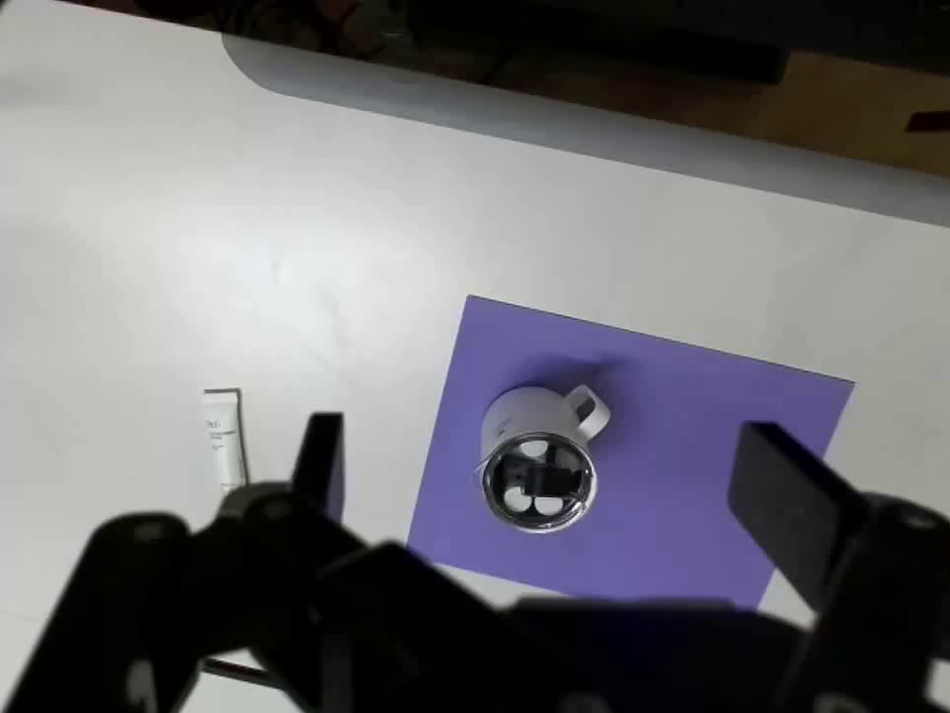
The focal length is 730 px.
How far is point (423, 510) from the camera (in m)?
0.67
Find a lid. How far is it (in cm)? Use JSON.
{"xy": [536, 473], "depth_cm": 55.0}
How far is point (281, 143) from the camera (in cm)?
57.7
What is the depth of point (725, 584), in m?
0.67
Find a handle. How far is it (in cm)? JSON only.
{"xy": [585, 402], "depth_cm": 57.9}
